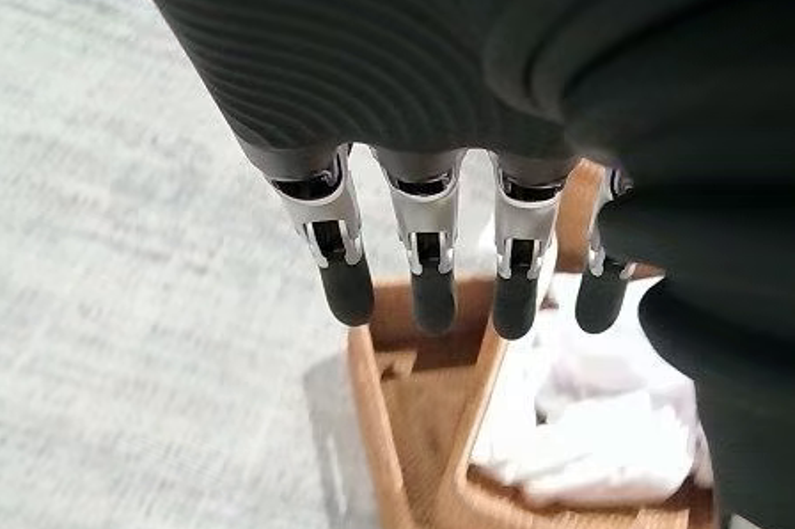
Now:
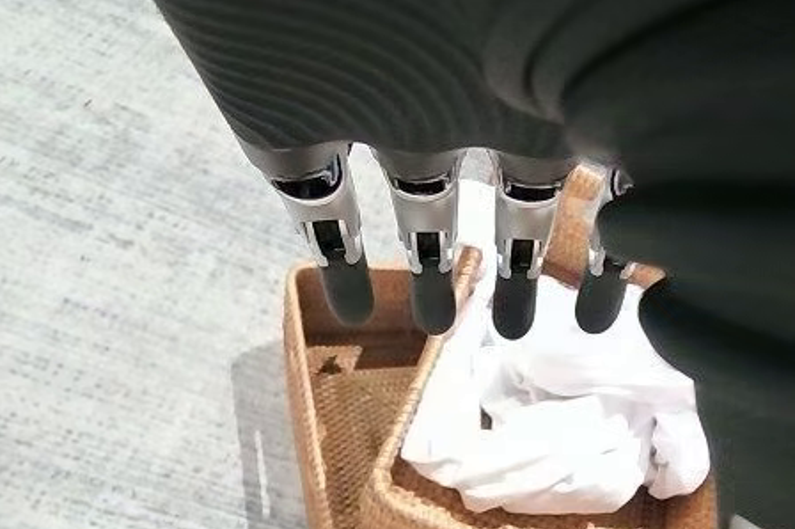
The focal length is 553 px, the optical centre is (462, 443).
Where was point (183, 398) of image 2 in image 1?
[263, 410]
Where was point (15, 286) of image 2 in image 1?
[110, 317]
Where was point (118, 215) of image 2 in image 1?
[192, 244]
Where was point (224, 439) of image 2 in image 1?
[302, 445]
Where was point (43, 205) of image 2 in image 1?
[126, 238]
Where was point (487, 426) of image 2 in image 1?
[542, 422]
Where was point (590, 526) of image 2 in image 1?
[641, 514]
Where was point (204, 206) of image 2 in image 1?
[267, 230]
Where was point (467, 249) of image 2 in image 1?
hidden
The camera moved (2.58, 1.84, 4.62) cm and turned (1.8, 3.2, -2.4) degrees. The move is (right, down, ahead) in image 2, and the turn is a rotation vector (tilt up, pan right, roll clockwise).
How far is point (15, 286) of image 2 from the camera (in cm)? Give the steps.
In image 1: (110, 317)
Lens distortion: small
Corrected for the turn = (110, 317) rotated by (-1.8, -3.2, 2.4) degrees = (73, 315)
Parallax in x = 73 - 15 = 58 px
Pixels from centre = 73 - 462 = -389 px
Depth = (focal length * move right - pixels from centre * move ahead) / parallax = (553 * 2.58 - (-389) * 4.62) / 58 = (1426.74 - (-1797.18)) / 58 = 3223.92 / 58 = 55.6 cm
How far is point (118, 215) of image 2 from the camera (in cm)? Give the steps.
In image 1: (192, 244)
Lens distortion: small
Corrected for the turn = (192, 244) rotated by (-1.8, -3.2, 2.4) degrees = (164, 246)
Parallax in x = 164 - 118 = 46 px
Pixels from centre = 164 - 462 = -298 px
Depth = (focal length * move right - pixels from centre * move ahead) / parallax = (553 * 2.58 - (-298) * 4.62) / 46 = (1426.74 - (-1376.76)) / 46 = 2803.5 / 46 = 60.9 cm
